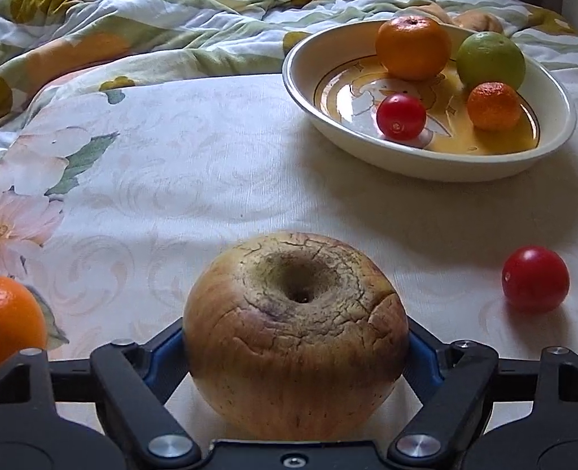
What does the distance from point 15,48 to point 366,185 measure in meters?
0.989

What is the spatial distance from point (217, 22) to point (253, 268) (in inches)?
32.31

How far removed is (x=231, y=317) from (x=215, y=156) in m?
0.165

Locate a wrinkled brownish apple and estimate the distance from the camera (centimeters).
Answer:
(294, 332), 10.0 centimeters

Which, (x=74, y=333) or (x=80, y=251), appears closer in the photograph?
(x=74, y=333)

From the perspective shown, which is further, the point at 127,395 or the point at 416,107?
the point at 416,107

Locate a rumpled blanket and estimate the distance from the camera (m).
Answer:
(96, 26), 0.720 m

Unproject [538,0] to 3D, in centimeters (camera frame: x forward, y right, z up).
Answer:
(109.0, 85.3, 80.2)

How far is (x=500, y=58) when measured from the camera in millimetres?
239

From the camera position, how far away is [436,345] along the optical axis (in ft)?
0.342

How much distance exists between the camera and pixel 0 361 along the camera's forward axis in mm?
132

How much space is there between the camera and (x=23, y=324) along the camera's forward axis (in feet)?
0.472

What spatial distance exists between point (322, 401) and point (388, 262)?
104 mm

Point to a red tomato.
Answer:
(535, 278)

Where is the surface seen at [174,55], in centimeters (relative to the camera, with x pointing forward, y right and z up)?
(66.5, -20.0, 31.0)

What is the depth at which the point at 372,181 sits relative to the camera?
227 mm

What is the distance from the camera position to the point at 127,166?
0.253 meters

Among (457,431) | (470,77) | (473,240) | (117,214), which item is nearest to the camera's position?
(457,431)

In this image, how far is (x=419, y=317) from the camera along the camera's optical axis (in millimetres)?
170

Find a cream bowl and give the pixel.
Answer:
[549, 143]

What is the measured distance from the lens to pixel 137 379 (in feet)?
0.266
